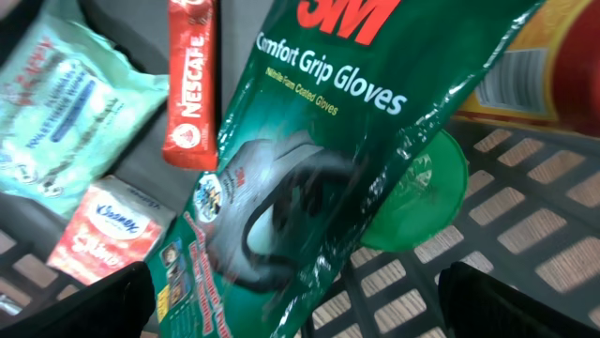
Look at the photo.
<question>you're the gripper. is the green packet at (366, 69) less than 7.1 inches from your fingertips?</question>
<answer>yes</answer>
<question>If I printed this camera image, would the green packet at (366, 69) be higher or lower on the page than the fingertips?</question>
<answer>higher</answer>
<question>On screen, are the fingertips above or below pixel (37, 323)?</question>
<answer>above</answer>
